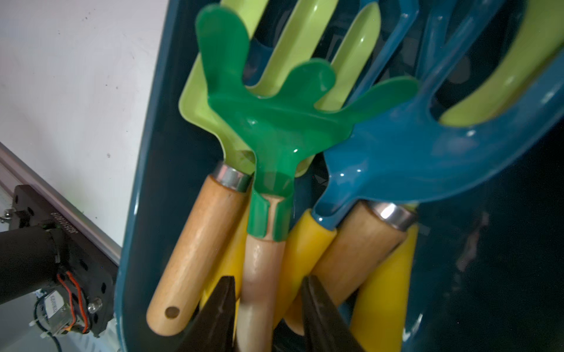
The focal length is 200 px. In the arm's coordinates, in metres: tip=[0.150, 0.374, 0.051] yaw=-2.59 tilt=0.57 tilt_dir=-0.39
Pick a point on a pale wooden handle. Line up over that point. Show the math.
Pale wooden handle: pixel (259, 274)
Where the gripper would land: (275, 288)
Offset right in the picture ≈ -0.001 m
Offset up in the picture ≈ 0.014 m
Picture right, in the arm's axes = (cos(yaw), sin(yaw)) = (cos(-2.59), sin(-2.59)) = (-0.852, -0.524)
Picture up, in the arm's axes = (-sin(yaw), cos(yaw)) = (0.524, -0.852)
Move = offset right × picture right + offset up × picture up = -0.001 × (-0.852, -0.524) + 0.014 × (0.524, -0.852) = (0.008, -0.011) m
Goal = tip + move = (0.150, 0.374) + (0.008, -0.011) = (0.158, 0.363) m
Distance to move = √(0.008² + (-0.011)²) = 0.014 m
Lined up before the move (within 0.02 m)? 0.014 < 0.02, so yes
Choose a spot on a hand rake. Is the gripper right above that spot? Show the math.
Hand rake: pixel (274, 122)
Where the gripper would land: (275, 288)
Offset right in the picture ≈ 0.002 m
Offset up in the picture ≈ 0.073 m
Picture right, in the arm's axes = (cos(yaw), sin(yaw)) = (cos(-2.59), sin(-2.59)) = (-0.852, -0.524)
Picture up, in the arm's axes = (-sin(yaw), cos(yaw)) = (0.524, -0.852)
Move = offset right × picture right + offset up × picture up = 0.002 × (-0.852, -0.524) + 0.073 × (0.524, -0.852) = (0.037, -0.063) m
Goal = tip + move = (0.150, 0.374) + (0.037, -0.063) = (0.187, 0.311) m
Distance to move = √(0.037² + (-0.063)²) = 0.073 m
Lined up (within 0.02 m)? 0.073 ≥ 0.02, so no
